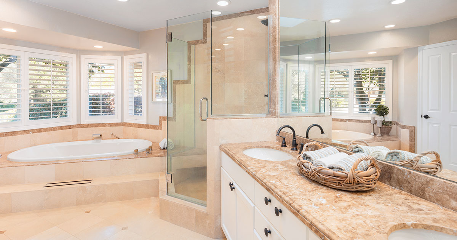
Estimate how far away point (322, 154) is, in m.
1.260
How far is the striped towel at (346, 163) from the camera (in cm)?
101.3
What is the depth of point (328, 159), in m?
1.136
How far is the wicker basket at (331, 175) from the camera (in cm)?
93.6
